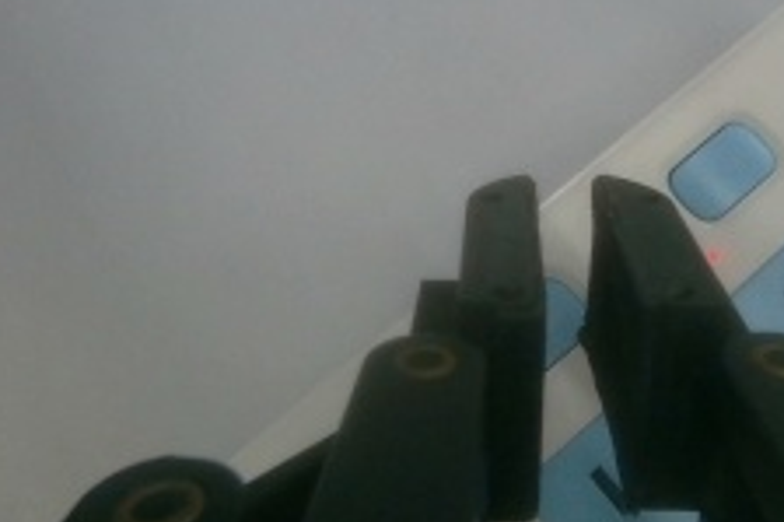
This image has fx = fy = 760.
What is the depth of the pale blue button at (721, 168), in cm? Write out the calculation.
True span: about 1.1 cm
Edge pixels: (700, 143), (743, 194)
Span in pixels = sqrt((743 - 700)^2 + (194 - 143)^2) = 67 px
Distance from the camera = focal length * true span / span in pixels = 760 * 1.1 / 67 = 12.5 cm
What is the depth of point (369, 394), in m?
0.067
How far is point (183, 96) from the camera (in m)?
0.162
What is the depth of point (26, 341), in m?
0.147
